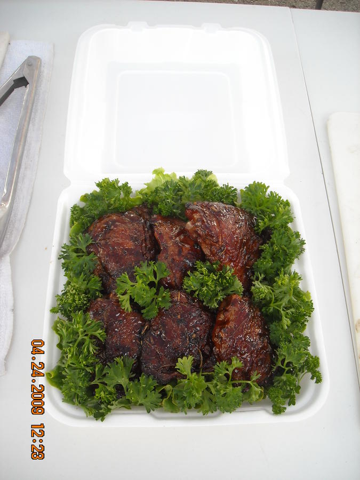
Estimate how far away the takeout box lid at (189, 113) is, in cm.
56.4
